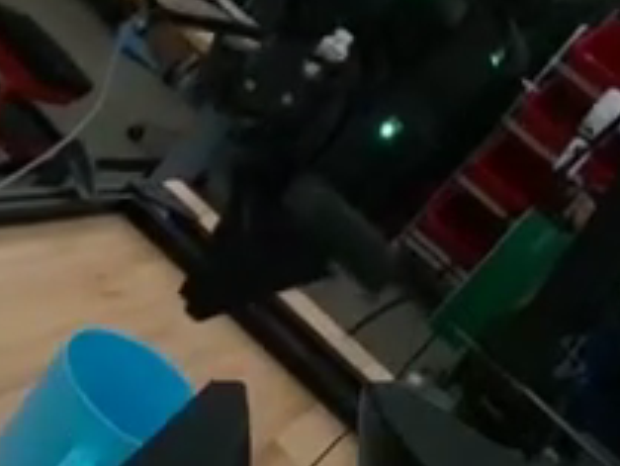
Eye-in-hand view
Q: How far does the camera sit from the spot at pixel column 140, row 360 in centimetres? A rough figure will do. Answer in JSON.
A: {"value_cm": 49}
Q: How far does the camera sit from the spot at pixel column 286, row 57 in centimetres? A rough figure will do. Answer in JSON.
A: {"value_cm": 44}
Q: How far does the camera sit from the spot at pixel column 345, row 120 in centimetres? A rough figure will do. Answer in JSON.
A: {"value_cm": 46}
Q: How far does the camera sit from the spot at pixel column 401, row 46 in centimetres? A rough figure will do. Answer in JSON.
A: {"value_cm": 44}
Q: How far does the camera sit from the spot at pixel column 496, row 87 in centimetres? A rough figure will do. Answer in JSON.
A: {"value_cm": 46}
